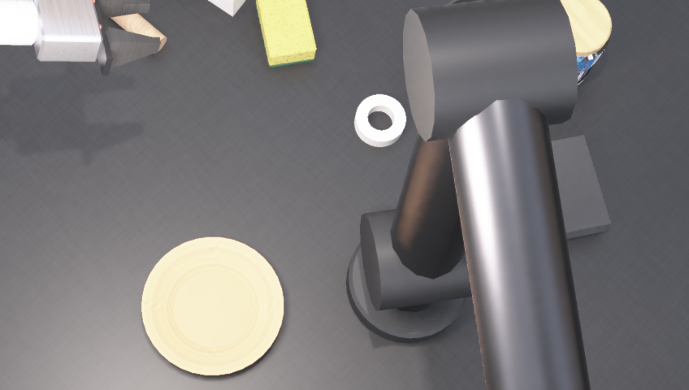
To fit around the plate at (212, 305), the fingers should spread 0.5 ft.
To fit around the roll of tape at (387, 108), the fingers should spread 0.2 ft.
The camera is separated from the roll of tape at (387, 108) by 5.3 ft.
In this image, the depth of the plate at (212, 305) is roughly 5.0 ft.
